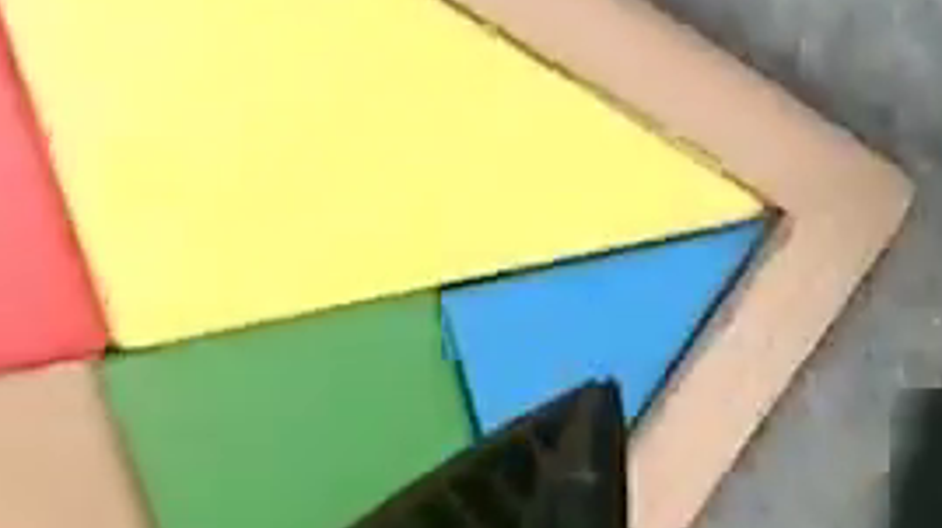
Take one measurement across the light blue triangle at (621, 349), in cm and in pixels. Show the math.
Actual span ≈ 1.8 cm
Opposite edges: (602, 258), (636, 415)
Apparent span = √((636 − 602)² + (415 − 258)²) = 161 px
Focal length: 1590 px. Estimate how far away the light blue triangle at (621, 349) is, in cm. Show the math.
Distance = focal length × actual span ÷ apparent span = 1590 × 1.8 ÷ 161 = 17.8 cm
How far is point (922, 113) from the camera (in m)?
0.177
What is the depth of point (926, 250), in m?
0.182
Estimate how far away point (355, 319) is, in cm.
16.8
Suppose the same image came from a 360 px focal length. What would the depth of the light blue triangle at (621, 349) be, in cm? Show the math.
Distance = focal length × actual span ÷ apparent span = 360 × 1.8 ÷ 161 = 4.0 cm
